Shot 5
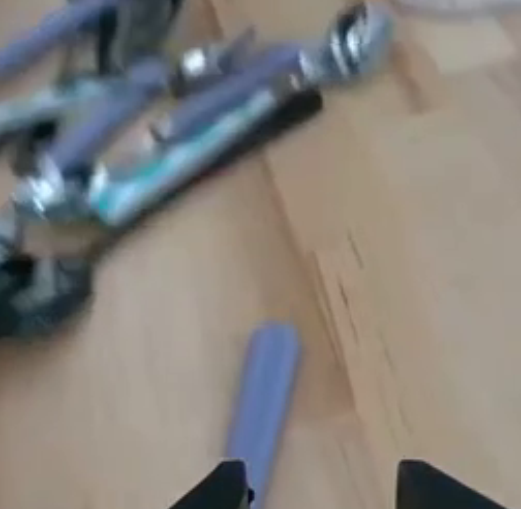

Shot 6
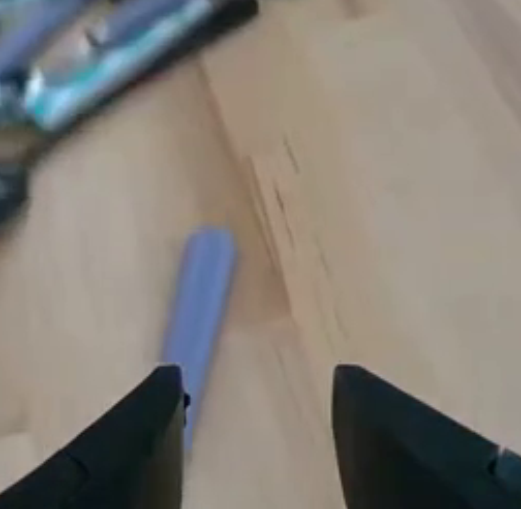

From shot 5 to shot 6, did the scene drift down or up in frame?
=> up
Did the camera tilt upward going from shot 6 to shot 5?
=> yes
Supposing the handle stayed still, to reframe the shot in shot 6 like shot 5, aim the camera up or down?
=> up
